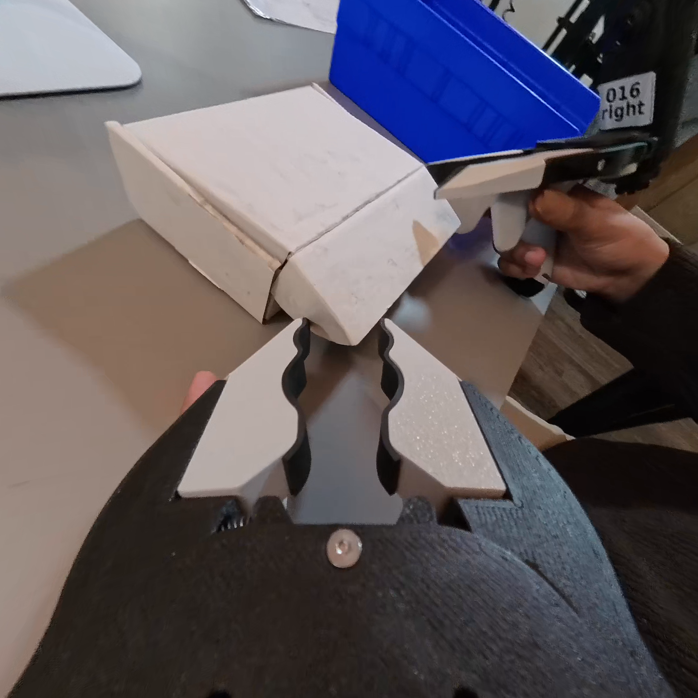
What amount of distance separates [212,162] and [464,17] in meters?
0.483

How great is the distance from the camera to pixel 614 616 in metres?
0.046

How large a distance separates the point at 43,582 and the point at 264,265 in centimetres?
14.4

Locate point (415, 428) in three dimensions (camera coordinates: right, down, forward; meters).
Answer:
(0.018, 0.021, 0.078)

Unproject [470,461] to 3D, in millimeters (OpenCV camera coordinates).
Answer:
(29, 27, 69)

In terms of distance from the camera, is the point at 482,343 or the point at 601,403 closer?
the point at 482,343

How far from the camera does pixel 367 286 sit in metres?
0.153

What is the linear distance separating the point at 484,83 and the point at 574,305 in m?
0.232

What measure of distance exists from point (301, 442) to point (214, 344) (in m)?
0.113

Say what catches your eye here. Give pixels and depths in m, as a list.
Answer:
- scuffed white mailer box (271, 189): 0.147 m
- grey table (75, 303): 0.148 m
- grey desk (75, 339): 0.141 m
- bright blue bin (453, 79): 0.282 m

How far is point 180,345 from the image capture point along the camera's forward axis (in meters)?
0.157

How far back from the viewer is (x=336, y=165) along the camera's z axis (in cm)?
17.6

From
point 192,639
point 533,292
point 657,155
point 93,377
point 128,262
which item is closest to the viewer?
point 192,639

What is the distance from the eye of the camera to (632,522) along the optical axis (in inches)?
7.70

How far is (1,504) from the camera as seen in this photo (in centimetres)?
10.9

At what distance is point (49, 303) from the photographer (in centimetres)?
14.4

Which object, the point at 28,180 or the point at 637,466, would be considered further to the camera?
the point at 637,466

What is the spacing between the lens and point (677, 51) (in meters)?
0.177
